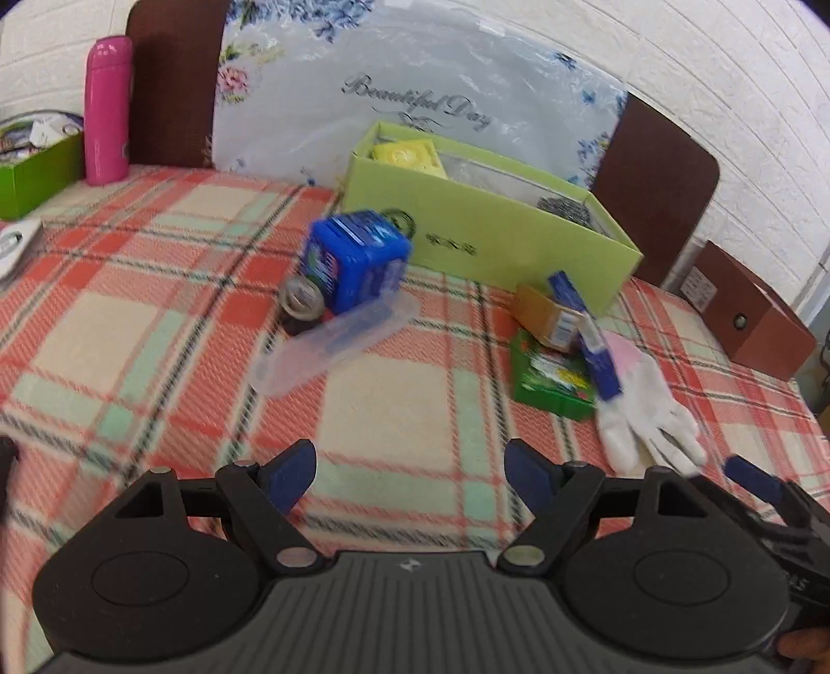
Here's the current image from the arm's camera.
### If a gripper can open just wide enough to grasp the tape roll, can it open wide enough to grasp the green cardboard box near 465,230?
no

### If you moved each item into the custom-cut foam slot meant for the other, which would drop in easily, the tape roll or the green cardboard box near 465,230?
the tape roll

